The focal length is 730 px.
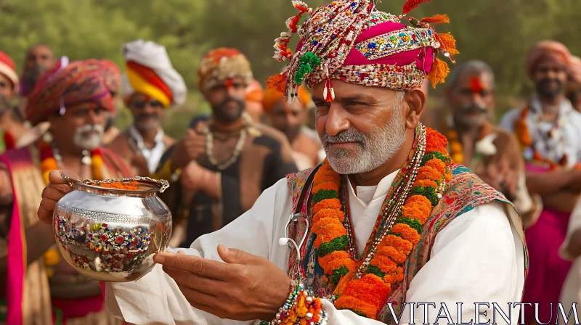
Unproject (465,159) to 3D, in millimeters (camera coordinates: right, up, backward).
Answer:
(1761, 33, -7301)

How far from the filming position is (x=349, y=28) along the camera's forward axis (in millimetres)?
2992

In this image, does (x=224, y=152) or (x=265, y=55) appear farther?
(x=265, y=55)

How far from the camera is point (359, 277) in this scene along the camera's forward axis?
2957 millimetres

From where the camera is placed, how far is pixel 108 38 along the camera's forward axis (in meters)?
11.1

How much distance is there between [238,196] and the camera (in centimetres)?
636

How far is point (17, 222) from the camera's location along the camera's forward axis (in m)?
4.91

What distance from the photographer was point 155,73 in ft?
27.1

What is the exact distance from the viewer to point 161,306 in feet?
9.84

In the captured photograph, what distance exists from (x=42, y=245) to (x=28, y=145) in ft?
3.07

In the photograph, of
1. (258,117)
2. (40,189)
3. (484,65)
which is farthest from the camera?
(258,117)

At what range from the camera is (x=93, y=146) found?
18.1 ft

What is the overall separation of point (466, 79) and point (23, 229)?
4814 millimetres

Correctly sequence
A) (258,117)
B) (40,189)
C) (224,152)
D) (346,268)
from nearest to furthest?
(346,268) < (40,189) < (224,152) < (258,117)

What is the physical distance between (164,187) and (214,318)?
0.73 meters

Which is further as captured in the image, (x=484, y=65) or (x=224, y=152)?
(x=484, y=65)

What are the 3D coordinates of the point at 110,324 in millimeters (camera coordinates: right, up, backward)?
(-1323, -1190, -5328)

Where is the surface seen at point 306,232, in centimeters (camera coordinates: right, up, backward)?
(7, -31, -317)

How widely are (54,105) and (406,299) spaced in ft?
12.0

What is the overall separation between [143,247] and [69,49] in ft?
29.4

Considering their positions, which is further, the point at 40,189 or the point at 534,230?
the point at 534,230

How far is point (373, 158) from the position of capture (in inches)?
121

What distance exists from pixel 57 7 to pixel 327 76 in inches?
364
